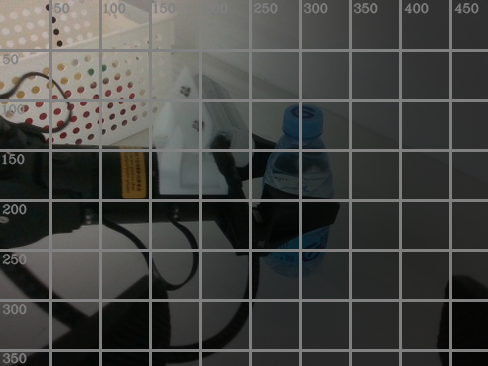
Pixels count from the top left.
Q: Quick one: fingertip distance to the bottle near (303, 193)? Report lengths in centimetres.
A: approximately 24.6 cm
